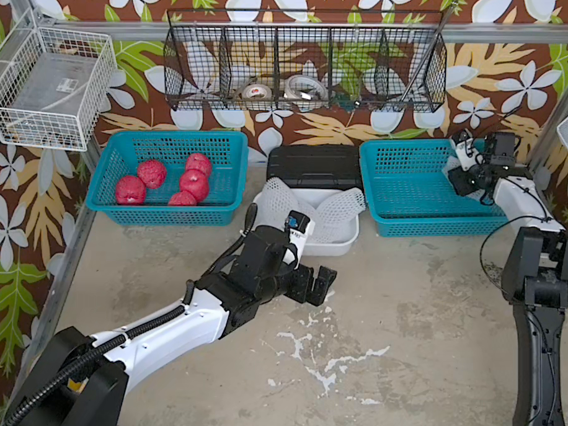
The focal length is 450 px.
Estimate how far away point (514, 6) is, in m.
0.928
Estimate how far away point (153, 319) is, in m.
0.536
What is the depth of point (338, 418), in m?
0.829
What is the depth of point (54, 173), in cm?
105.4
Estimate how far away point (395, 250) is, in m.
1.055
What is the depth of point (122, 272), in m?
1.026
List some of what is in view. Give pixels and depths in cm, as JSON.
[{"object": "tape roll in wire basket", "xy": [252, 91], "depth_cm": 97.8}, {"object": "white item in wire basket", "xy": [295, 84], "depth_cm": 100.8}, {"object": "white wire basket", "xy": [45, 89], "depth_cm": 86.6}]
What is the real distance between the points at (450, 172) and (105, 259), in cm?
83.3
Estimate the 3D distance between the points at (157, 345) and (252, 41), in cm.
67.9
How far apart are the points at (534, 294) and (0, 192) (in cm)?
95.6
